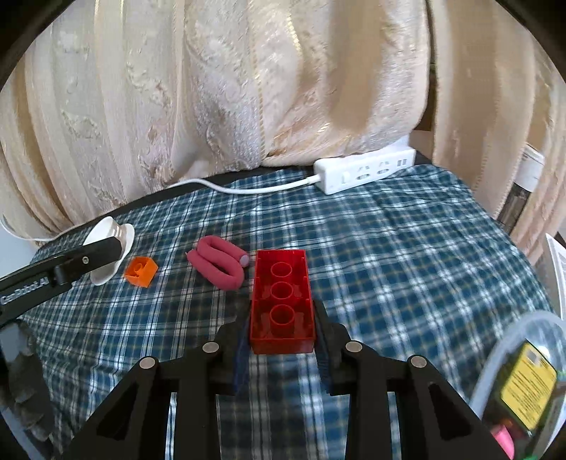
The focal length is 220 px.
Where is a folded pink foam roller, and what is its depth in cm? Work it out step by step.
Position in the image: (219, 264)
Endpoints: (206, 279), (234, 244)
Apparent size = √((234 - 206)² + (279 - 244)²) = 45 px
Physical size ≈ 4.6 cm
Distance = focal length × physical size / apparent size = 220 × 4.6 / 45 = 22.5 cm
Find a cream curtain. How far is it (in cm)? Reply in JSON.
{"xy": [248, 88], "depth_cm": 22.0}
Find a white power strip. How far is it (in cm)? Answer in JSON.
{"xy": [364, 170], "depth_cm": 28.7}
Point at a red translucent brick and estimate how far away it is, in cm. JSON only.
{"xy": [281, 301], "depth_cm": 10.5}
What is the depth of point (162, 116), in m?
0.271
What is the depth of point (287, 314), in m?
0.102
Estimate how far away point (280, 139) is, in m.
0.321
